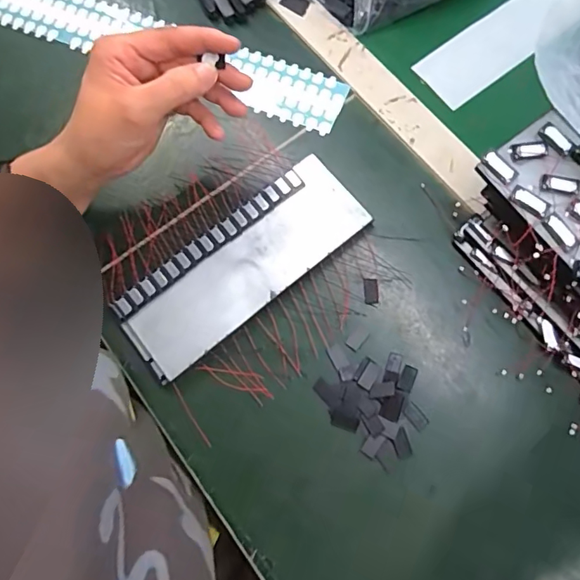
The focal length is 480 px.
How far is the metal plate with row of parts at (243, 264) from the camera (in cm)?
39.4
